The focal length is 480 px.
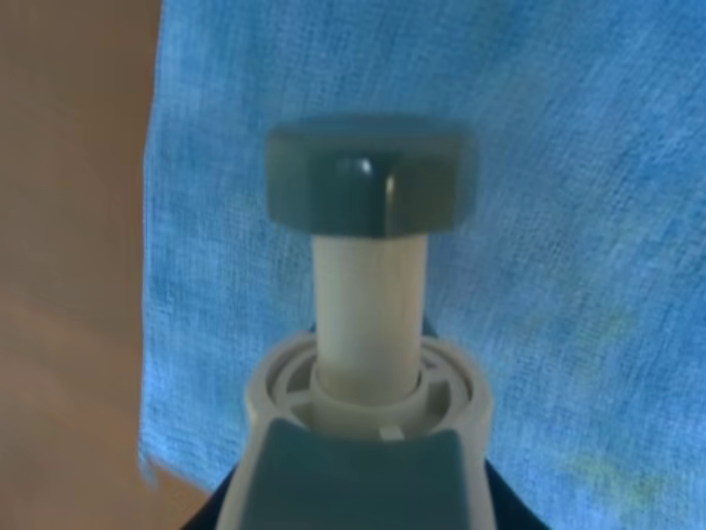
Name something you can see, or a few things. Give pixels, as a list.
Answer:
- pipette (371, 339)

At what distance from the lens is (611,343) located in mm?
163

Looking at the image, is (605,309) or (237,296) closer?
(605,309)

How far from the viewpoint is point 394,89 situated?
155mm

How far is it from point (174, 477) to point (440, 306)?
188 millimetres

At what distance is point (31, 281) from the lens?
0.796 feet

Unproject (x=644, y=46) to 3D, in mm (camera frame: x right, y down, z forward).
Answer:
(81, -60, 132)

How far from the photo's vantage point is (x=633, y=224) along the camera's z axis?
0.487 ft

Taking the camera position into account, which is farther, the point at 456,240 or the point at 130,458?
the point at 130,458

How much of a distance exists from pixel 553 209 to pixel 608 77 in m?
0.041

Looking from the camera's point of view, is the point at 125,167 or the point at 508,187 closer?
the point at 508,187

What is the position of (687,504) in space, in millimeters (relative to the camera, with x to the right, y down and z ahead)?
(123, 88, 175)

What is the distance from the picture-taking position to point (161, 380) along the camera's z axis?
0.776 ft

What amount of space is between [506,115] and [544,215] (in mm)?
34

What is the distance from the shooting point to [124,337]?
0.234m

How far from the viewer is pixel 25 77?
0.656 feet

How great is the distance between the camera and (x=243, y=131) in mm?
176

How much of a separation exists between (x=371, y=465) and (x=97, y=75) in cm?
19.0
